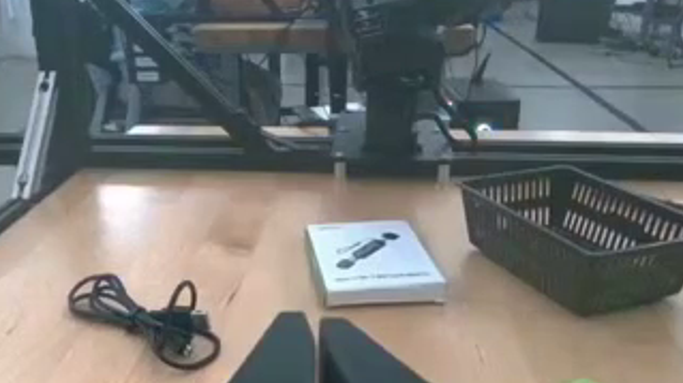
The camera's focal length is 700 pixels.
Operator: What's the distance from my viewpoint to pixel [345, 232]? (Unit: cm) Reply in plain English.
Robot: From the lens, pixel [345, 232] is about 56.8 cm away.
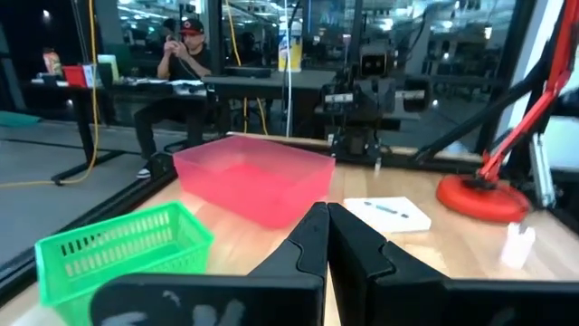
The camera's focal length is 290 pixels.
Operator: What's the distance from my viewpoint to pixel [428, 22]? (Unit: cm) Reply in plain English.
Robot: From the lens, pixel [428, 22] is about 318.0 cm away.
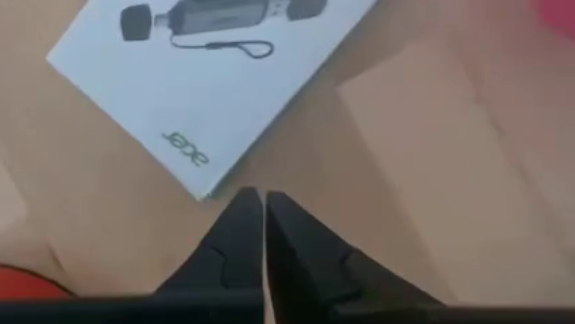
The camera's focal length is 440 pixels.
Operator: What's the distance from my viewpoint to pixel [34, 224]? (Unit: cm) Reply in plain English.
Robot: From the lens, pixel [34, 224] is about 18.6 cm away.
